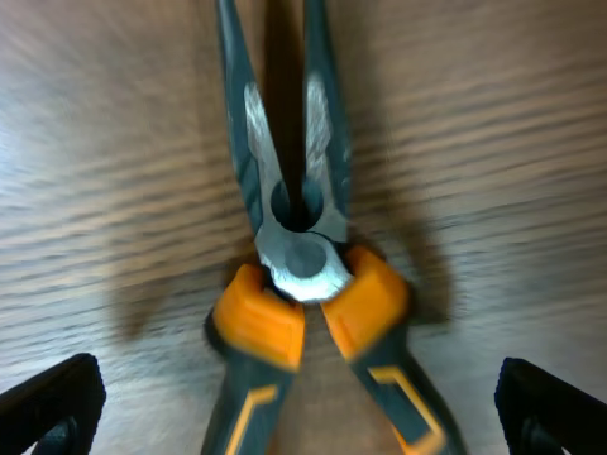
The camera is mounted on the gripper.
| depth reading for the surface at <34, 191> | 88 mm |
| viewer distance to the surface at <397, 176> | 93 mm |
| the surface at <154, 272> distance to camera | 97 mm |
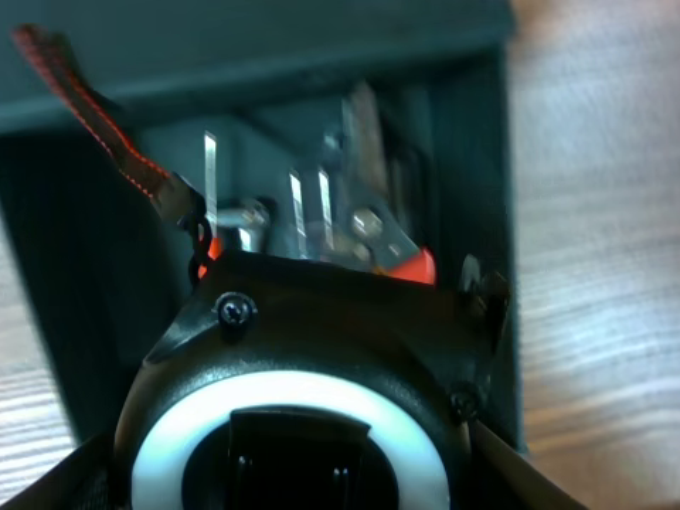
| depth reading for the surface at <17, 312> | 236 mm |
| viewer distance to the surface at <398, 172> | 246 mm |
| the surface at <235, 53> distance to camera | 157 mm |
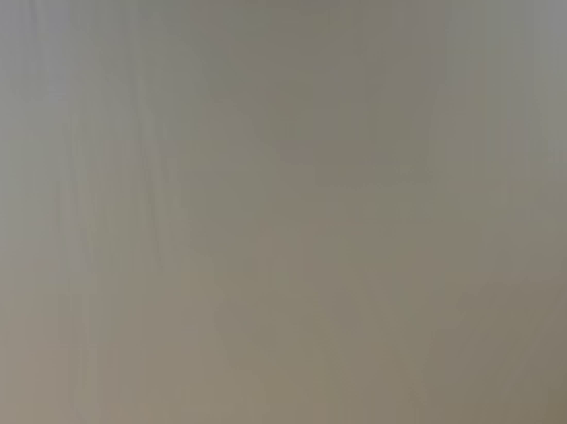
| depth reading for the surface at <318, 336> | 643 mm |
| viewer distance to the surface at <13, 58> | 677 mm |
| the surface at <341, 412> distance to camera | 643 mm |
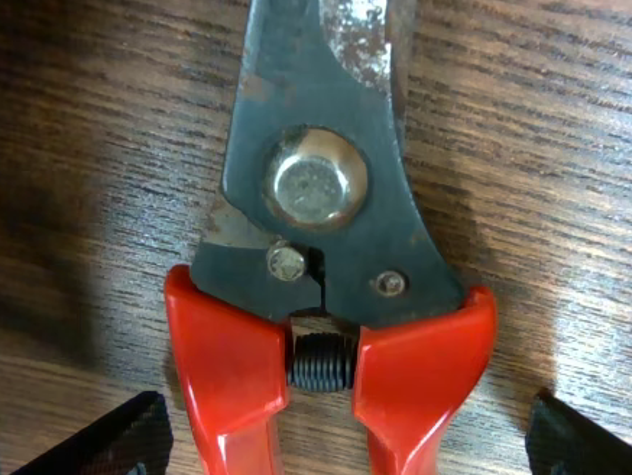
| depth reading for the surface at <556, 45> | 61 mm |
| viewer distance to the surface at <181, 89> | 70 mm |
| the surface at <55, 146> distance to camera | 77 mm |
